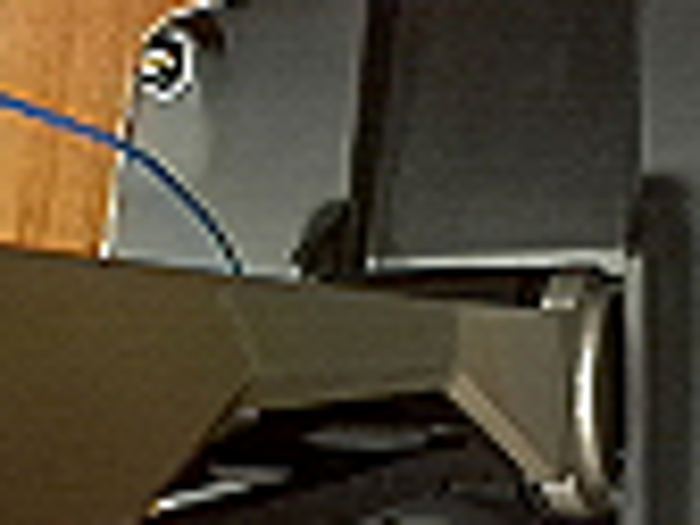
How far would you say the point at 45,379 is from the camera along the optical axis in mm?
127

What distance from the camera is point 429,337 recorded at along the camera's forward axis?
9.57 inches

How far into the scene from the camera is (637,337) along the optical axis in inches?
13.59

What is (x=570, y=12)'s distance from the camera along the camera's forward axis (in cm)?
48.7

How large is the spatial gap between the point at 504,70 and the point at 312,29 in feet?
0.471

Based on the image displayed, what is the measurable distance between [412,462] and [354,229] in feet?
0.865

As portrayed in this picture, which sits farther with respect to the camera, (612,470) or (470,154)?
(470,154)

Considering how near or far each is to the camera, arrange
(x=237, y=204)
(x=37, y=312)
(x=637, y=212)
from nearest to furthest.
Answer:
1. (x=37, y=312)
2. (x=637, y=212)
3. (x=237, y=204)

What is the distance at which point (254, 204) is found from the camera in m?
0.547

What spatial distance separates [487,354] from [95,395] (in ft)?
0.548

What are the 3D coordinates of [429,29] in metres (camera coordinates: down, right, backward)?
(-0.169, 0.059, -0.551)

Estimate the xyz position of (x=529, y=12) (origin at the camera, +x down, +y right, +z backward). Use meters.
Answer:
(-0.169, 0.122, -0.507)

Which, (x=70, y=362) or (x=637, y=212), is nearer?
(x=70, y=362)

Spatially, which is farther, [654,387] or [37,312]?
[654,387]

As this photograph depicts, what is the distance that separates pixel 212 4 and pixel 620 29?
1.039 ft

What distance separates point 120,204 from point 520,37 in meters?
0.331

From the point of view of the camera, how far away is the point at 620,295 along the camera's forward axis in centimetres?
35.0

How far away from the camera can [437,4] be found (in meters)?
0.553

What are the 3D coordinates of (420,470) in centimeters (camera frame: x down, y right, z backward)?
(7.3, 2.5, -25.8)

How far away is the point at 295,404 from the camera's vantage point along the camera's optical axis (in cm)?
18.8

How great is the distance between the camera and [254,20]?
58.6 centimetres

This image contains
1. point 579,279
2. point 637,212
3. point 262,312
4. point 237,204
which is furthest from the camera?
point 237,204

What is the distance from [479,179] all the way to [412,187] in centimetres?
4.9
